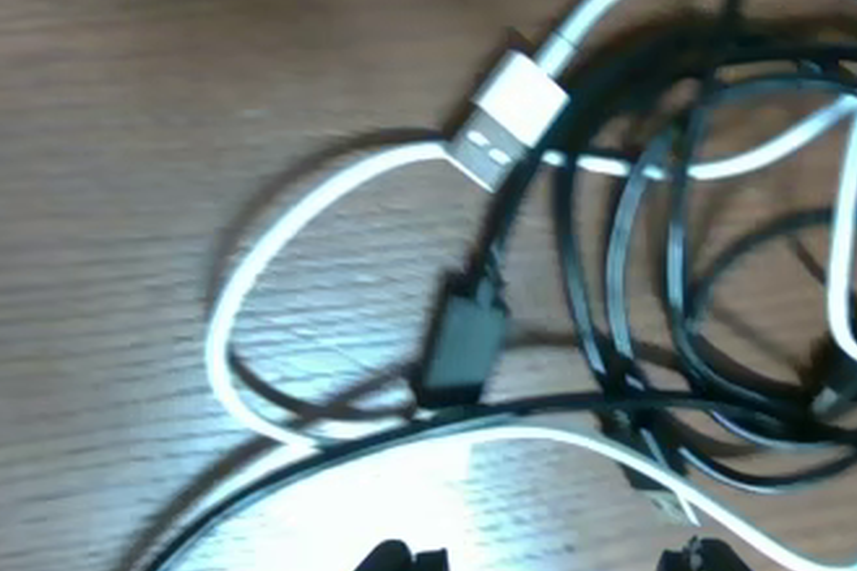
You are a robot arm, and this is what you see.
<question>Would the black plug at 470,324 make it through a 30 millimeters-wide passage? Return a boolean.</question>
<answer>True</answer>
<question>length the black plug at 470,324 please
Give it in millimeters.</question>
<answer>32 millimeters.</answer>
